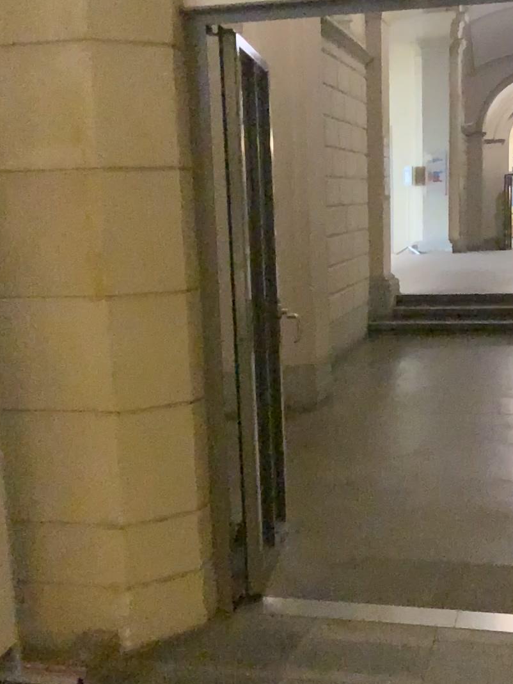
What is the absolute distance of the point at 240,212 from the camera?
396 centimetres

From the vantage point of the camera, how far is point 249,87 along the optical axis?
4.01 metres

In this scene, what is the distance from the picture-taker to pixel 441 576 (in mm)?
4023

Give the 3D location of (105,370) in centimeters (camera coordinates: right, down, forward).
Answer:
(-50, 10, 343)

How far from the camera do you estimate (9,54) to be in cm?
337

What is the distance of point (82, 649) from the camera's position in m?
3.49

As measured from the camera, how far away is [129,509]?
11.6 ft

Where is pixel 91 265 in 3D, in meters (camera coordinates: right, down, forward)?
(-0.54, -0.25, 3.39)

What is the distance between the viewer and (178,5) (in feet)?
11.4

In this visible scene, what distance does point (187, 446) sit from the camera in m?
3.62

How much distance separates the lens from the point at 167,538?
142 inches

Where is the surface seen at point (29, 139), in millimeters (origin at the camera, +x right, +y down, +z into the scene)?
(-735, -652, 3390)
